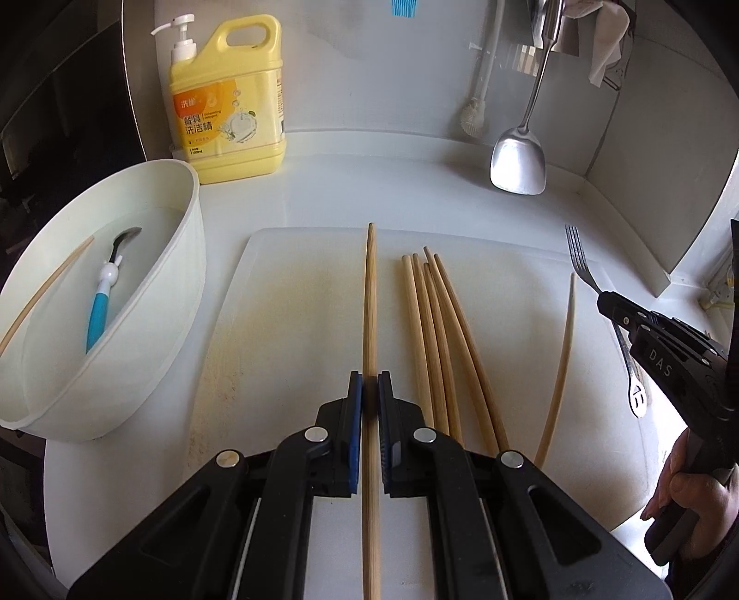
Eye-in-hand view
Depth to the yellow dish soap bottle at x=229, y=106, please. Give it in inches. 8.9 in or so.
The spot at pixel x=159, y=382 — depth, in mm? Approximately 145 mm.
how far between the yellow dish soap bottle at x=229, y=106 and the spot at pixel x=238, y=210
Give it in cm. It comes to 12.7 cm.
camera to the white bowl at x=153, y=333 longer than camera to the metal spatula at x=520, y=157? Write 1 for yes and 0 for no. 0
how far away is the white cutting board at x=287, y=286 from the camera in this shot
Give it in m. Approximately 0.196 m.
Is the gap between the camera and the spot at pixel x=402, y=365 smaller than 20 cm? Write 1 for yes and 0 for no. 1
